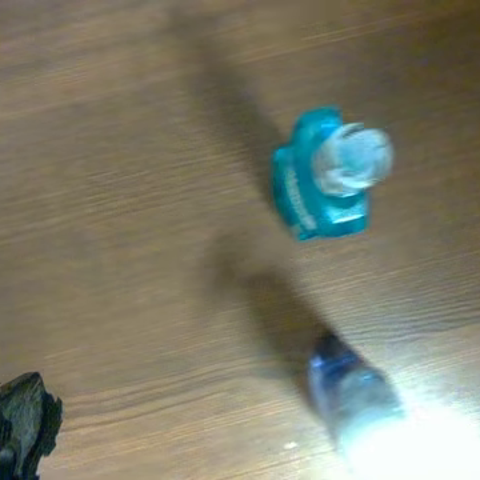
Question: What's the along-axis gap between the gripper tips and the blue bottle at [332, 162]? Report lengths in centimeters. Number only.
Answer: 14.3

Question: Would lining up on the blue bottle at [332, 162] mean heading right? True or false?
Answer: true

